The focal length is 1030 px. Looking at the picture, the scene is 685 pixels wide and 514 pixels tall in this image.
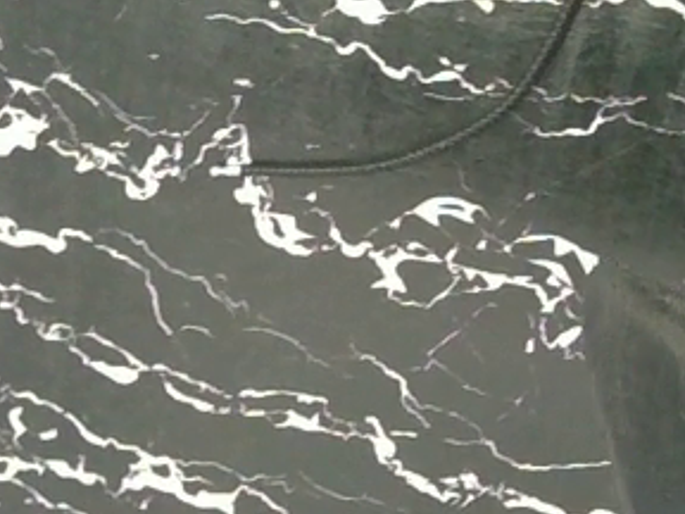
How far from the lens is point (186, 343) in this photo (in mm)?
491

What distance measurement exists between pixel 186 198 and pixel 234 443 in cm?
12.2

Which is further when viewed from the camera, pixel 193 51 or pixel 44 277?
pixel 44 277

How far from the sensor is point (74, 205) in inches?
19.21

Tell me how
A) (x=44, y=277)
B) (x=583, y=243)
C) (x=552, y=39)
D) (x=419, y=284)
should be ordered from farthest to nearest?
(x=44, y=277), (x=419, y=284), (x=583, y=243), (x=552, y=39)

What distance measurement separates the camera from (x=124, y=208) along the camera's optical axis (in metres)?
0.478

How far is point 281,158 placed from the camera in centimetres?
43.9

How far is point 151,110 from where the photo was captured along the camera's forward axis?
1.491ft

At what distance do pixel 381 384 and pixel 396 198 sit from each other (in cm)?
8.6

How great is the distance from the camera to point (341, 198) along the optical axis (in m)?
0.435

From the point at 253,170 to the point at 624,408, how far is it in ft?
1.056

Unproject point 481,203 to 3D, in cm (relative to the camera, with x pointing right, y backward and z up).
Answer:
(5.5, -41.3, 2.2)

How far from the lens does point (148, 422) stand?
1.695 feet

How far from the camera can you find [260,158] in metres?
0.443

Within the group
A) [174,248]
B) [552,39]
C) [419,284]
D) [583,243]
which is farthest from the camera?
[174,248]

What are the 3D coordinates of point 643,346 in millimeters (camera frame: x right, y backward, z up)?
(36, -127, -10)

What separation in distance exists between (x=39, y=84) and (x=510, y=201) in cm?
22.5

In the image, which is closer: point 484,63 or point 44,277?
point 484,63

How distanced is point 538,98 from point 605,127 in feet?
0.087

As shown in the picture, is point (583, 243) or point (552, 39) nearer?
point (552, 39)

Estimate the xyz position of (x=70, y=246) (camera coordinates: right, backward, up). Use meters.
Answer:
(-0.133, -0.498, 0.006)

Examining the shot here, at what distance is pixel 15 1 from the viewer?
18.18 inches

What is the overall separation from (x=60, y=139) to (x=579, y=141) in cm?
23.9
